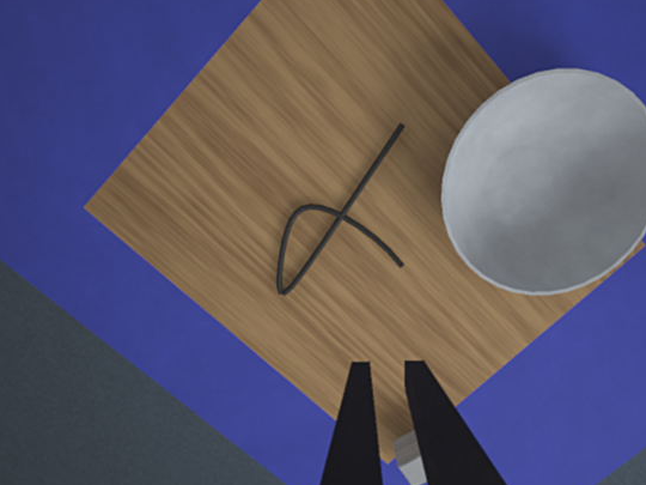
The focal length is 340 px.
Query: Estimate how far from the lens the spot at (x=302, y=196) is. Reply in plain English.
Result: Around 12.4 in.
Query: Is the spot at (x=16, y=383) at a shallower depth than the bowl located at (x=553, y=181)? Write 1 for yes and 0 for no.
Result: 0
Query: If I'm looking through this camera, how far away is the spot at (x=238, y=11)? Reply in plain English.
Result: It's 11.1 in away.
